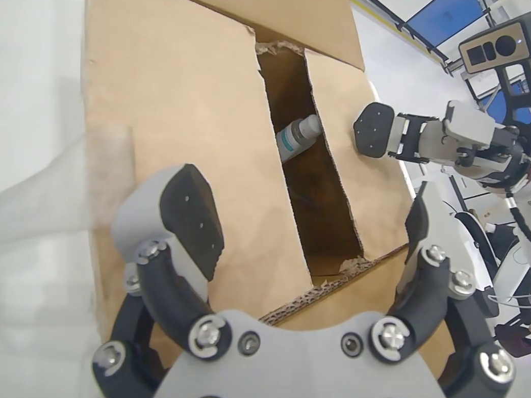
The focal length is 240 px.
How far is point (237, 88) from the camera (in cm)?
18.4
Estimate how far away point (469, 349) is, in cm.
6.4
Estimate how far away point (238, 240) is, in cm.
15.2
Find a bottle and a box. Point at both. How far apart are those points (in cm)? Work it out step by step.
Bottle: pixel (301, 134), depth ≈ 29.1 cm
Box: pixel (217, 37), depth ≈ 18.4 cm
Difference in the image plane ≈ 8.8 cm
Depth difference = 29.1 − 18.4 = 10.7 cm
Straight-line distance = √(difference in the image plane² + depth difference²) = √(8.8² + 10.7²) = 13.9 cm
